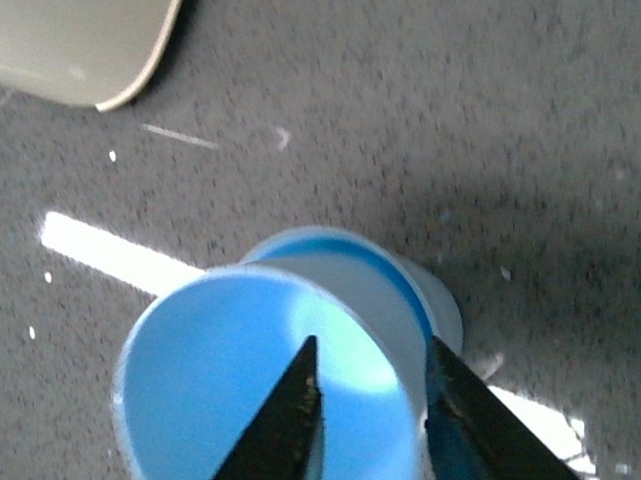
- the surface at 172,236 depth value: 305 millimeters
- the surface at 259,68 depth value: 288 millimeters
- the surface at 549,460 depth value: 70 millimeters
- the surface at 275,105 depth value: 283 millimeters
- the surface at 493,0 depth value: 237 millimeters
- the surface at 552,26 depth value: 226 millimeters
